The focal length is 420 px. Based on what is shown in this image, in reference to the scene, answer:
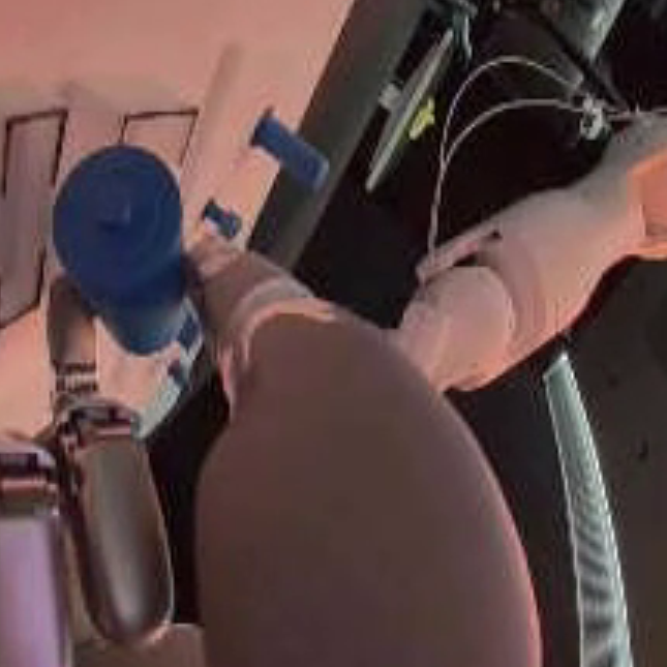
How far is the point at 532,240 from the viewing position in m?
0.410

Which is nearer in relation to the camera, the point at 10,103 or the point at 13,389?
the point at 10,103

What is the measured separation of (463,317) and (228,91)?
0.847ft

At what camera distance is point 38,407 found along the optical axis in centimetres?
16.1

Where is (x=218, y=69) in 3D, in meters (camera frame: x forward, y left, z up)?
(0.164, 0.042, 0.091)

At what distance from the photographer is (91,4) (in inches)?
3.40

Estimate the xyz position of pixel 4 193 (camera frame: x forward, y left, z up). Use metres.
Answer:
(0.076, 0.074, 0.030)

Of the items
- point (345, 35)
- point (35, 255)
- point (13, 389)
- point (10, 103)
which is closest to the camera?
point (10, 103)

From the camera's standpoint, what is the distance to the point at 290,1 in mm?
193

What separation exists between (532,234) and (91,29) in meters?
0.414

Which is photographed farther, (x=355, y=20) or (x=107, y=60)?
(x=355, y=20)

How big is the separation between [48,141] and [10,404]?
107 mm

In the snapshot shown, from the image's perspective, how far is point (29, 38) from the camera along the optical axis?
7.3 cm

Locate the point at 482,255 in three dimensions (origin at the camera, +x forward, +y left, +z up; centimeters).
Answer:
(41.3, -14.7, 6.0)

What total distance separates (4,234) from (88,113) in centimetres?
3.4

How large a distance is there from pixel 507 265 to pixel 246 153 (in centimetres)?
27.5

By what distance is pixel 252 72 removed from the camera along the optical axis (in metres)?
0.195

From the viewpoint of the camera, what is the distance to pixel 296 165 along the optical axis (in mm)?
226

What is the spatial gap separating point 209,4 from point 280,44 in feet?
0.260

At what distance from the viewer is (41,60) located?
0.080 m

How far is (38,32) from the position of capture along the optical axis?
0.075 meters

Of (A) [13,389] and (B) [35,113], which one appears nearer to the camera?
(B) [35,113]

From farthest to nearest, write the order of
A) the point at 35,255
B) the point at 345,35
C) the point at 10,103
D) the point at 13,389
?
1. the point at 345,35
2. the point at 13,389
3. the point at 35,255
4. the point at 10,103
